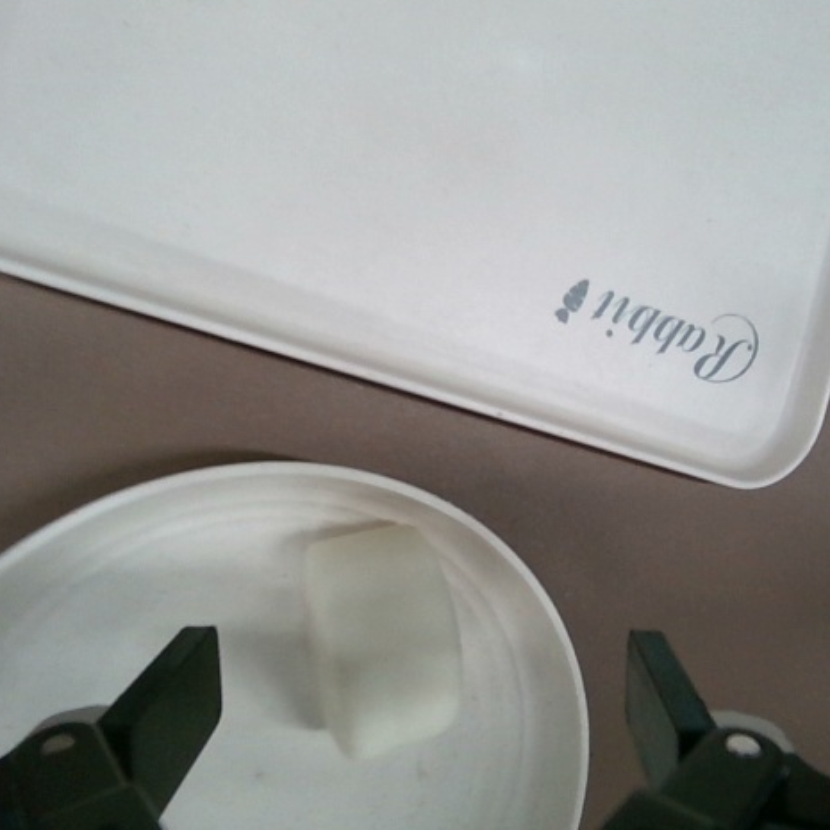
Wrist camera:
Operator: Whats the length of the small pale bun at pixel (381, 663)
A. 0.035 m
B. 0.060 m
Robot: B. 0.060 m
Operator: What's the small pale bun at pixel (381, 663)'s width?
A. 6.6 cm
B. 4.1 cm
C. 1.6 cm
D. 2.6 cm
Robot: B. 4.1 cm
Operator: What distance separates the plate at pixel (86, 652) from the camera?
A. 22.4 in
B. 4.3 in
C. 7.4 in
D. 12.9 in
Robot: C. 7.4 in
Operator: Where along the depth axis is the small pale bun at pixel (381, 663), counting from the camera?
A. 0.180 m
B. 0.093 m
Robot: A. 0.180 m
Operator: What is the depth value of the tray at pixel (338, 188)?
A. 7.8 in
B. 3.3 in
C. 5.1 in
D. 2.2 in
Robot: A. 7.8 in
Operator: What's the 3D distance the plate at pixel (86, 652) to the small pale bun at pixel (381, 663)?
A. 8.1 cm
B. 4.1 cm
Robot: A. 8.1 cm
